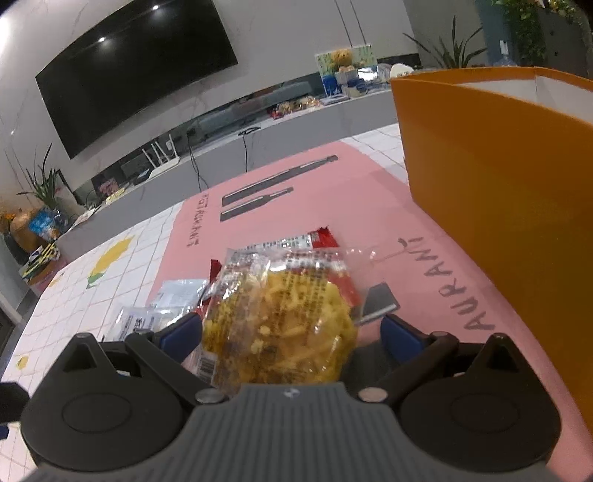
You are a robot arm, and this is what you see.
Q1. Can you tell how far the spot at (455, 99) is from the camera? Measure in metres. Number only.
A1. 0.116

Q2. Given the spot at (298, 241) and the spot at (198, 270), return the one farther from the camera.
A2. spot at (198, 270)

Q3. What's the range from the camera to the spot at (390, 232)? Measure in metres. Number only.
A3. 0.214

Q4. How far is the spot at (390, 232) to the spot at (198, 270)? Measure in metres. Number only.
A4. 0.181

